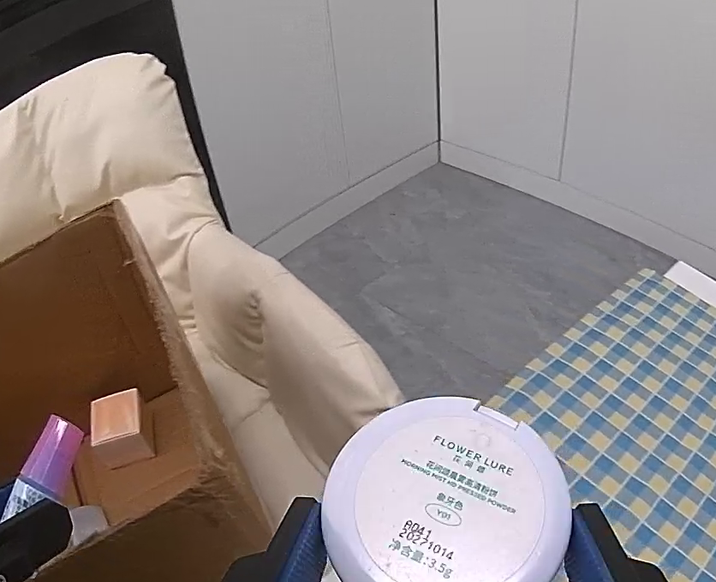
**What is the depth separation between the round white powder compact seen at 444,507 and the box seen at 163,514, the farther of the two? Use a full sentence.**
Taking the round white powder compact seen at 444,507 as the reference, the box seen at 163,514 is farther away by 8.8 centimetres.

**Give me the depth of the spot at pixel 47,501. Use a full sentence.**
Measured from the camera, the spot at pixel 47,501 is 14.1 centimetres away.

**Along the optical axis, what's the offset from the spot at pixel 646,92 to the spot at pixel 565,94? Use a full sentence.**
The spot at pixel 565,94 is farther from the camera than the spot at pixel 646,92 by 17.5 centimetres.

